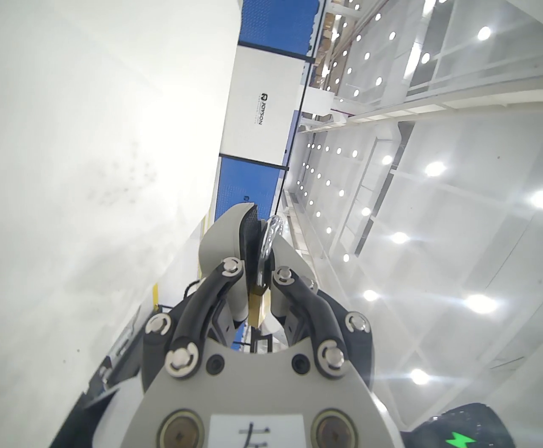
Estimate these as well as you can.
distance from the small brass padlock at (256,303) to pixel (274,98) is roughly 10 feet
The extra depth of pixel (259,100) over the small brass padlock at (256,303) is 8 feet.
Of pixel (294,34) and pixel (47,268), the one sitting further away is pixel (294,34).
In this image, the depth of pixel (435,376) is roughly 13 feet.
